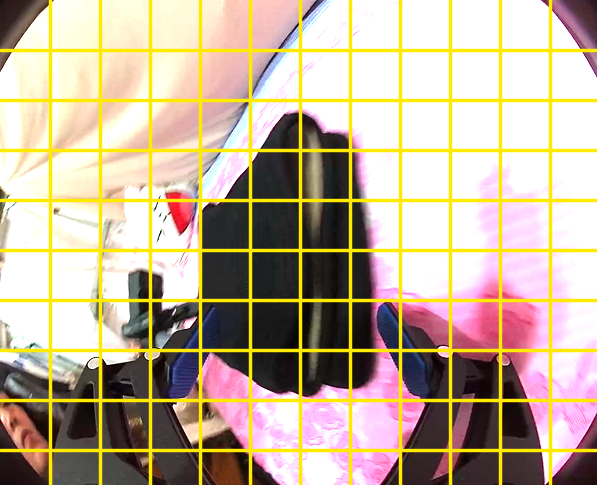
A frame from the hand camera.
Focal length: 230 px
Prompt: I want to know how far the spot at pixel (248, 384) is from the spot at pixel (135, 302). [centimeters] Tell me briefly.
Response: Straight line: 20.9 centimetres.

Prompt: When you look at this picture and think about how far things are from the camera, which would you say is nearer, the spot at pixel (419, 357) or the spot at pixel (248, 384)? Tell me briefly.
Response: The spot at pixel (419, 357) is the nearer one.

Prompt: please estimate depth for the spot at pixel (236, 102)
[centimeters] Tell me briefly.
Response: Its depth is about 45.4 centimetres.

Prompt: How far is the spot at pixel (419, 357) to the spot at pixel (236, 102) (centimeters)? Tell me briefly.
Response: Looks like 56.5 centimetres.

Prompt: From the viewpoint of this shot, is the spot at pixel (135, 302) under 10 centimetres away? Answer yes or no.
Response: No

